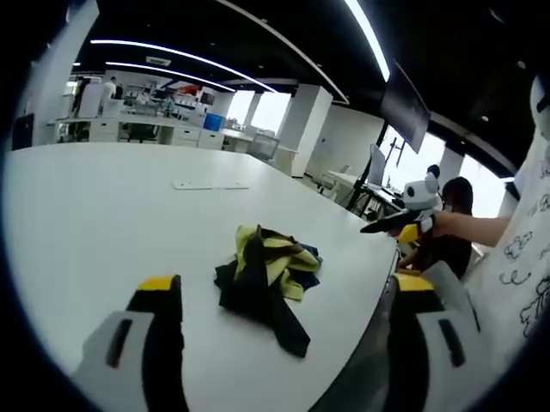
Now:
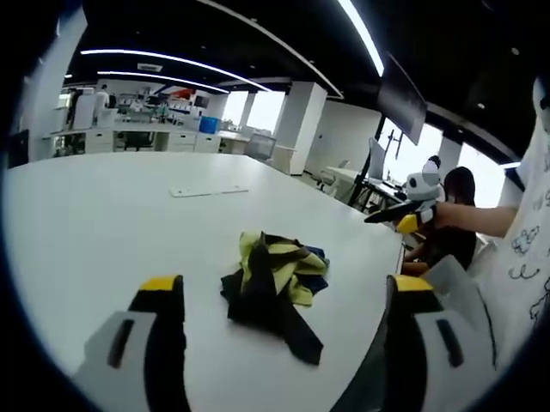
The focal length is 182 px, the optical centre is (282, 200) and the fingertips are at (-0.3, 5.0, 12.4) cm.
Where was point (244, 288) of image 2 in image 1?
[237, 277]
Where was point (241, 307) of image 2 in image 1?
[234, 297]
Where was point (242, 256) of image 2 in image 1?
[238, 248]
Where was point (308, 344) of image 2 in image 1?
[296, 337]
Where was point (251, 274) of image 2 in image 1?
[245, 264]
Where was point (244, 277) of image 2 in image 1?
[238, 267]
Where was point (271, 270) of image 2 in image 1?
[265, 262]
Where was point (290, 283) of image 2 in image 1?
[282, 277]
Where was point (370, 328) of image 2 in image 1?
[358, 329]
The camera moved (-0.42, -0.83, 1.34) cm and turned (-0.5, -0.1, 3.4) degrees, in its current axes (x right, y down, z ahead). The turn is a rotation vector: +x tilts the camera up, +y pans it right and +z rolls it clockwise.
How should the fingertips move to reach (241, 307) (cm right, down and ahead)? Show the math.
Same point in image 1: (234, 297)
Lens distortion: too large to triangulate
Depth by eye ≈ 22.0 cm
Right of the camera ≈ -6.0 cm
Down from the camera ≈ 15.2 cm
From the fingertips = (right, down, depth) - fingertips = (-6.0, 15.2, 22.0) - (-0.3, 5.0, 12.4) = (-5.7, 10.2, 9.6) cm
If I closed now, would that point be between the fingertips? no
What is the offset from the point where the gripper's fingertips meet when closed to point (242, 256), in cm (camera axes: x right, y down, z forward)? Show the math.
Same point in image 1: (238, 248)
Lens distortion: small
Corrected for the turn = (238, 248) rotated by (0.5, 0.1, -3.4) degrees = (241, 249)
Shift in y = 249 - 256 = -7 px, too small to triangulate
Depth by eye ≈ 27.7 cm
Right of the camera ≈ -6.5 cm
Down from the camera ≈ 8.9 cm
From the fingertips = (right, down, depth) - fingertips = (-6.5, 8.9, 27.7) - (-0.3, 5.0, 12.4) = (-6.2, 3.9, 15.3) cm
If I closed now, would that point be between the fingertips? no
